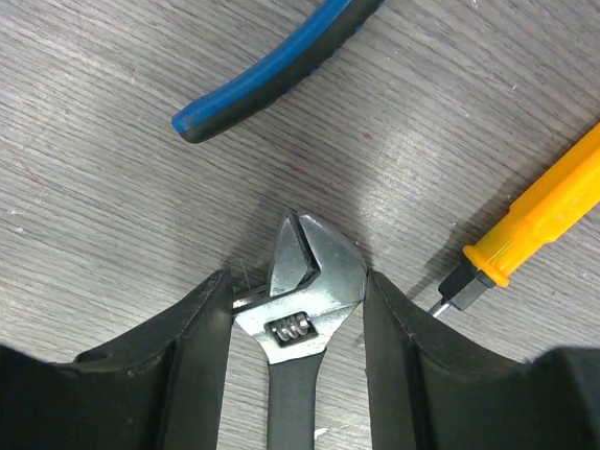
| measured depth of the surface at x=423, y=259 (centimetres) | 15.4 |
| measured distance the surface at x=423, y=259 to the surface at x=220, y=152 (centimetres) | 8.4 |
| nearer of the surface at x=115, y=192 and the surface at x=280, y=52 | surface at x=280, y=52 |
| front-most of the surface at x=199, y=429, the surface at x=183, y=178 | surface at x=199, y=429 |
